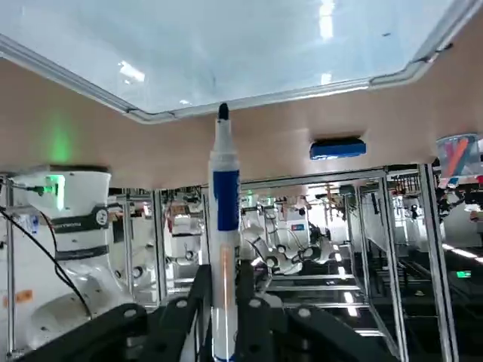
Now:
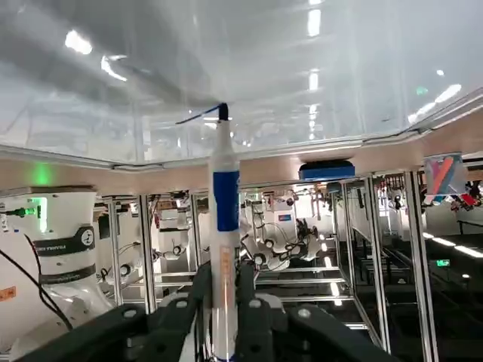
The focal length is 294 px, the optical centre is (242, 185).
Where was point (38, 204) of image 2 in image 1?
[56, 181]
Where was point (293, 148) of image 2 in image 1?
[300, 91]
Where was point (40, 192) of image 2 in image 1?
[58, 170]
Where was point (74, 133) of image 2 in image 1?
[92, 39]
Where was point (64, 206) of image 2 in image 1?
[80, 184]
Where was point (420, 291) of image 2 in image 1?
[438, 288]
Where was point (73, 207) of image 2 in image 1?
[89, 186]
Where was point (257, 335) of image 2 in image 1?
on the gripper
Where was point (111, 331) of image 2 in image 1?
on the gripper
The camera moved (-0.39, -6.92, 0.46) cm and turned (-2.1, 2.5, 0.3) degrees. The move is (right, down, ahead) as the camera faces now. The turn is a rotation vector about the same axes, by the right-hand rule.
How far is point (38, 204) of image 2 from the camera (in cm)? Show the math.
In image 1: (56, 181)
Lens distortion: small
Corrected for the turn = (56, 181) rotated by (2.1, -2.5, -0.3) degrees = (37, 171)
Disparity in y = 171 - 204 = -33 px
Pixels from centre = 171 - 185 = -14 px
Depth = (focal length × move down - pixels from centre × move ahead) / disparity = (294 × (-6.92) - (-14) × 0.46) / (-33) = (-2034.48 - (-6.44)) / (-33) = -2028.04 / (-33) = 61.5 cm
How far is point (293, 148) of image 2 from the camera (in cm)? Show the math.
In image 1: (300, 91)
Lens distortion: small
Corrected for the turn = (300, 91) rotated by (2.1, -2.5, -0.3) degrees = (287, 79)
Disparity in y = 79 - 148 = -69 px
Pixels from centre = 79 - 185 = -106 px
Depth = (focal length × move down - pixels from centre × move ahead) / disparity = (294 × (-6.92) - (-106) × 0.46) / (-69) = (-2034.48 - (-48.76)) / (-69) = -1985.72 / (-69) = 28.8 cm
